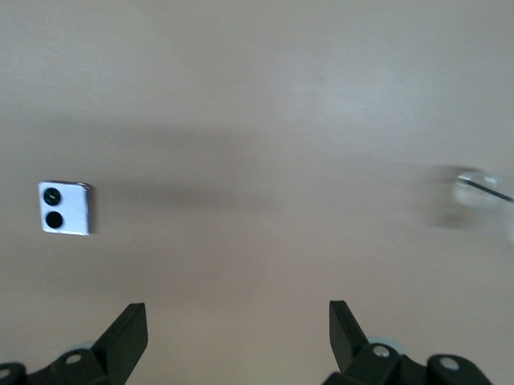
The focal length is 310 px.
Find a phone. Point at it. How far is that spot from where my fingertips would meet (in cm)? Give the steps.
Where the fingertips would meet: pixel (238, 306), depth ≈ 16.4 cm
Phone: pixel (66, 208), depth ≈ 49.8 cm
Forward = object depth - fingertip depth = 49.8 - 16.4 = 33.4 cm
Right of the fingertips ≈ -30.0 cm
Down from the fingertips ≈ -3.5 cm
Straight-line distance = sqrt(forward^2 + right^2 + down^2) = sqrt(33.4^2 + (-30.0)^2 + (-3.5)^2) = 45.0 cm
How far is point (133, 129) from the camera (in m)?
0.48
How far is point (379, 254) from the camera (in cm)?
52.4
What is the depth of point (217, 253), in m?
0.53
